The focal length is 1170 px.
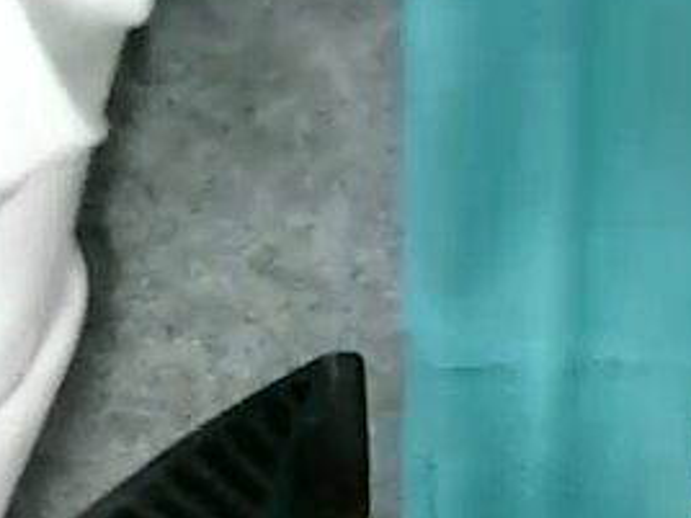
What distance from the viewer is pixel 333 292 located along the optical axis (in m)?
0.15

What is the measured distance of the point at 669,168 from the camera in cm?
13.9

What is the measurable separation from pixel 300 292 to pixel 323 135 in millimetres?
23

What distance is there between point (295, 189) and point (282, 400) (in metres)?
0.03

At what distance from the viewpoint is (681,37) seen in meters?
0.13

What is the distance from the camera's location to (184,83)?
13.9 centimetres

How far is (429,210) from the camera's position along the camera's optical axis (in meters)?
0.14

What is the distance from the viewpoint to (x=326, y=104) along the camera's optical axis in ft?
0.46

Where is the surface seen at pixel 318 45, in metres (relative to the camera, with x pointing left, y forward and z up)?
(0.003, 0.135, 0.025)

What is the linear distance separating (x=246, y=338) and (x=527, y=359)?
3.7cm

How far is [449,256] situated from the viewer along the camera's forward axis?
14.5 cm

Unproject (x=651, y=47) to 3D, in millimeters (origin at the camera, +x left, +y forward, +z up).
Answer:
(-35, 133, 24)

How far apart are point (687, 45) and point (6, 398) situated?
0.297 feet

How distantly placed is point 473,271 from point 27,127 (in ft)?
0.20

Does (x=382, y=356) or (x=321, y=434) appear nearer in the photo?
(x=321, y=434)

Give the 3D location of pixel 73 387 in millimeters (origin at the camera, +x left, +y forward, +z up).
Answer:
(37, 162, -17)

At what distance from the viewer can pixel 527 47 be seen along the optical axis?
0.440 ft

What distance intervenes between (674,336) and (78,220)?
0.08 metres

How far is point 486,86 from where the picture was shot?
0.14 m

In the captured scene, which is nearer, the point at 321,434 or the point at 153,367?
the point at 321,434

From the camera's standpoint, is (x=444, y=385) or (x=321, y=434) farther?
(x=444, y=385)
